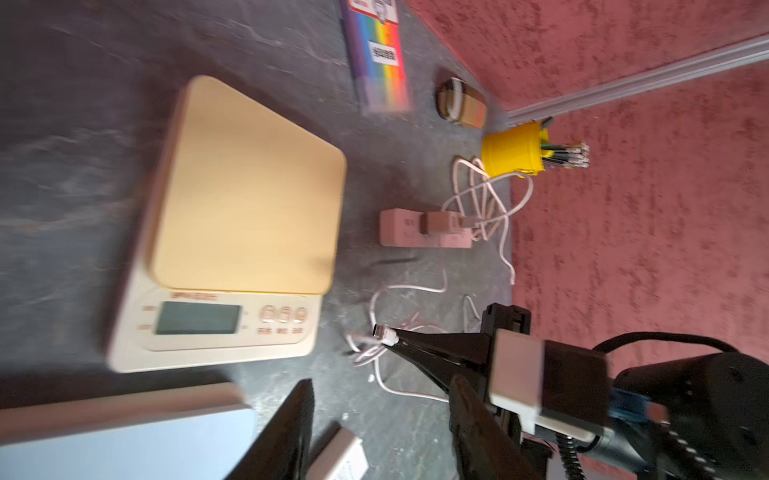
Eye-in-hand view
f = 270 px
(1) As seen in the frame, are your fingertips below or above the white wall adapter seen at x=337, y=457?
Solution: Above
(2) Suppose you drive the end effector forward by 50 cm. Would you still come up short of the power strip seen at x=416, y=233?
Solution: No
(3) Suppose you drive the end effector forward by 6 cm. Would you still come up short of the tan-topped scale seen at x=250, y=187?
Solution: Yes
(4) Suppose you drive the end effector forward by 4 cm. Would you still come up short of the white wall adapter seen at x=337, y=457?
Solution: Yes
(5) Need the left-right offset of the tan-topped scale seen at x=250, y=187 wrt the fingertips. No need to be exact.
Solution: Left: 9 cm
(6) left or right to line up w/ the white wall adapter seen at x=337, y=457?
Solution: Left
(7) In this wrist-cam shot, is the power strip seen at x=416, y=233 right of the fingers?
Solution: Yes
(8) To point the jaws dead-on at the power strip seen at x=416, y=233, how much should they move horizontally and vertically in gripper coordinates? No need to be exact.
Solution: Right: 5 cm / down: 7 cm
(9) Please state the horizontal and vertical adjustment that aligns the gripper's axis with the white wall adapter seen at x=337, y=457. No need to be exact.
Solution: Left: 4 cm / down: 20 cm
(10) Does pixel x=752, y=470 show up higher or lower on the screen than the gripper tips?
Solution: Lower
